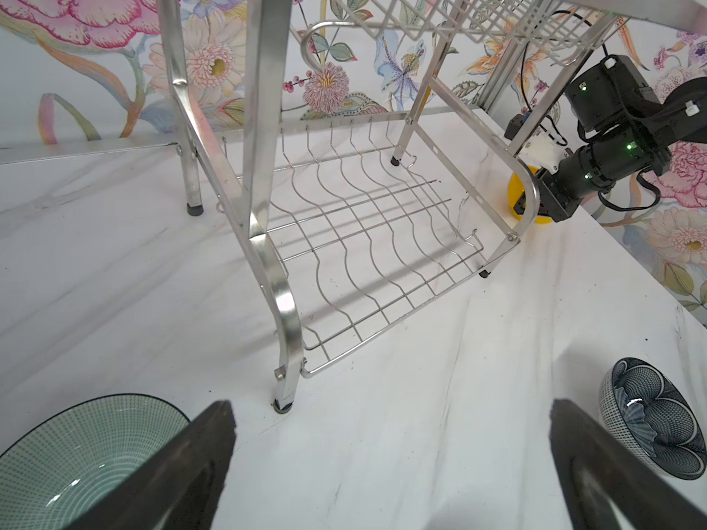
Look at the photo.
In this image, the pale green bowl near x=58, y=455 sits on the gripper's left.
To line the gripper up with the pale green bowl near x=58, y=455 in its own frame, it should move 21 centimetres left and 12 centimetres down.
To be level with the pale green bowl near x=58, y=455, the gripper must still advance 6 centimetres.
